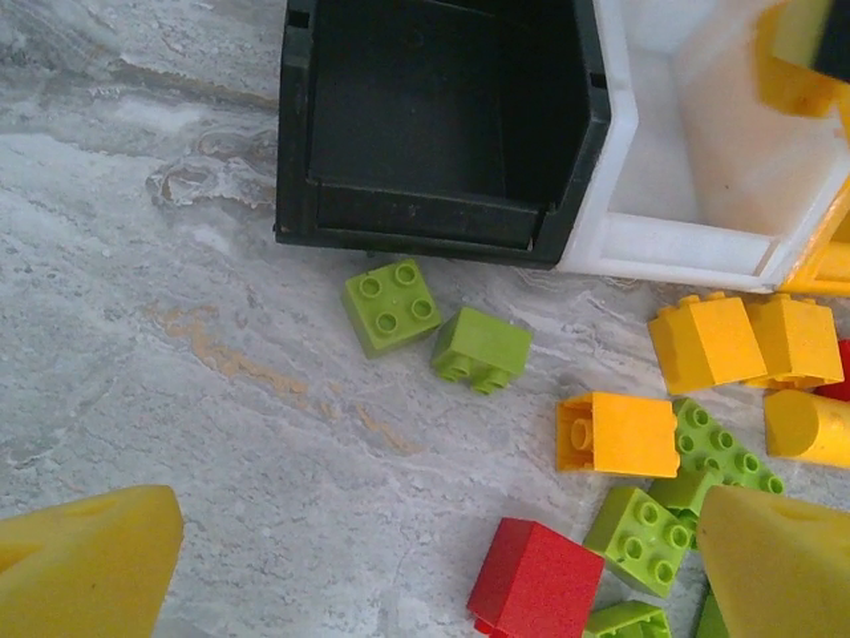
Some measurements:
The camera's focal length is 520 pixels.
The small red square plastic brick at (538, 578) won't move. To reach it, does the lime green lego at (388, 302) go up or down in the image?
down

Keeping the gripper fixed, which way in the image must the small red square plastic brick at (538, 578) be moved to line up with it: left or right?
left

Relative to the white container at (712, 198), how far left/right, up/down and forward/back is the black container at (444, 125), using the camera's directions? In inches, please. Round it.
left: 6 in, up: 1 in, back: 1 in

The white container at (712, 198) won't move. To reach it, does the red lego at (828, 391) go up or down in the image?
up

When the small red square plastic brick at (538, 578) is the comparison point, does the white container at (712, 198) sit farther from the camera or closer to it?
farther

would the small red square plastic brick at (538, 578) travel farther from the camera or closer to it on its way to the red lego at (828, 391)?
farther

